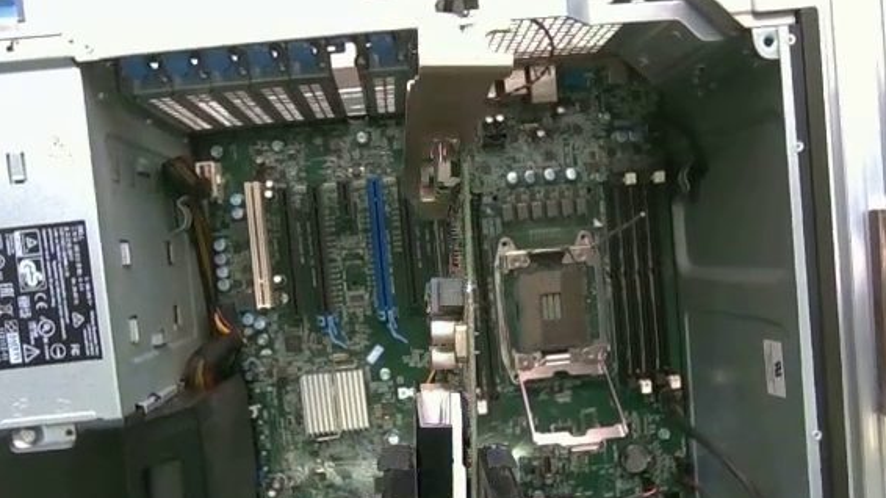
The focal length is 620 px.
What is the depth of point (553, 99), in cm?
40.2
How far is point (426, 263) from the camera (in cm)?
42.8
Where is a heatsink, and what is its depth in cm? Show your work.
Location: (337, 400)
Edges: (303, 406), (366, 398)
Size in the image = √((366 − 303)² + (406 − 398)²) = 64 px
Physical size ≈ 4.4 cm
Depth = focal length × physical size ÷ size in the image = 620 × 4.4 ÷ 64 = 42.6 cm
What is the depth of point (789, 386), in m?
0.313
